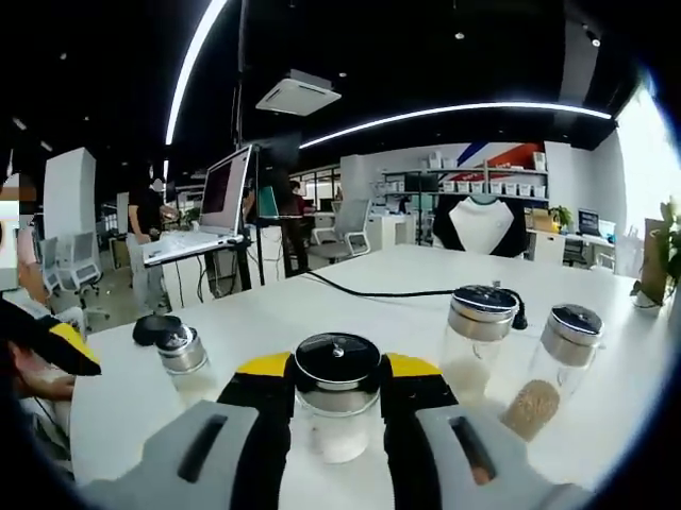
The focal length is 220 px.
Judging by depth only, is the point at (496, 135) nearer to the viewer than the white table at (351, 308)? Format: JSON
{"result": false}
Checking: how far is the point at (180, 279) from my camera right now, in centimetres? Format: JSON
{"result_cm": 152.1}
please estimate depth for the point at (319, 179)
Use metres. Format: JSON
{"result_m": 5.920}
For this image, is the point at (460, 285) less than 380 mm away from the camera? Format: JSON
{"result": false}
